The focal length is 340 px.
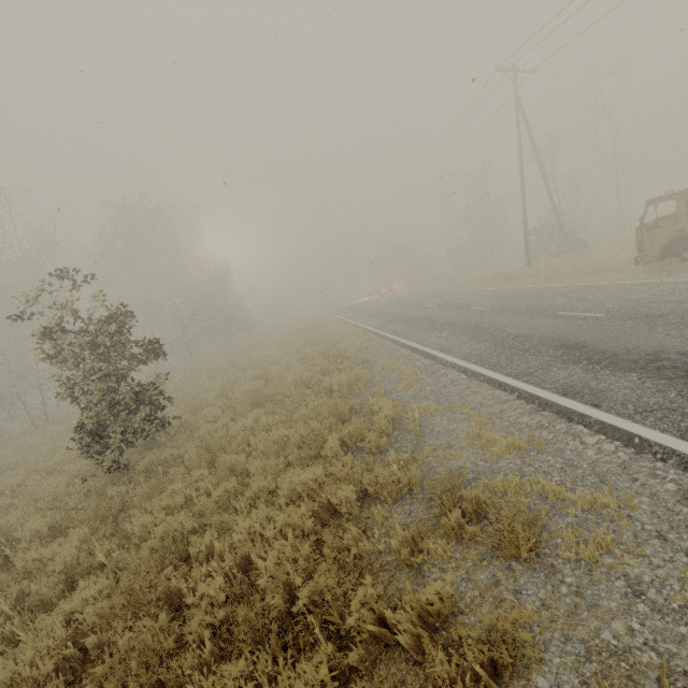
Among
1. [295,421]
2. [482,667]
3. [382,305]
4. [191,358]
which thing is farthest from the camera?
[191,358]

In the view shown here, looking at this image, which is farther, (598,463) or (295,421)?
(295,421)

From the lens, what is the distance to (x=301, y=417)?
802 cm

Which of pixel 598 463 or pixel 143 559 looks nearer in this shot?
pixel 598 463

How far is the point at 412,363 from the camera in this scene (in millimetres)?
10625

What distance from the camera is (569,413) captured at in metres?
5.29

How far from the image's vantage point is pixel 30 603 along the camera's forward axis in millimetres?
4910

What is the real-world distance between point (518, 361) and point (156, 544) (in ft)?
24.7

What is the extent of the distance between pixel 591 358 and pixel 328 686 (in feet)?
22.0

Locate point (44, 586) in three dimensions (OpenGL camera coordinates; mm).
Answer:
(-4471, -3620, -5137)

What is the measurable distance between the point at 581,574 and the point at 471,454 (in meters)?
2.20

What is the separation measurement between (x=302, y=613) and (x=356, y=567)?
2.39ft

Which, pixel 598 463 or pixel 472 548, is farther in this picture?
pixel 598 463

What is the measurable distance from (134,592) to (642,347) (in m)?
8.90

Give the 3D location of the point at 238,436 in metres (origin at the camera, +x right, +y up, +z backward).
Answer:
(-2.54, -2.23, -8.26)

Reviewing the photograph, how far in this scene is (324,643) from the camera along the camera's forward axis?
3.08 meters

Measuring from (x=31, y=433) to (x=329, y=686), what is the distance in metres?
23.2

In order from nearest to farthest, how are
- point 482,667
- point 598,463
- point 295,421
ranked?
point 482,667 → point 598,463 → point 295,421

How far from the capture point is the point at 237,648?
330 cm

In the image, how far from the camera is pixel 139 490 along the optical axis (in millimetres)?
7164

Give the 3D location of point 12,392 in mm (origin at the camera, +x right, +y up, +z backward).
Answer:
(-18513, -2730, -19203)
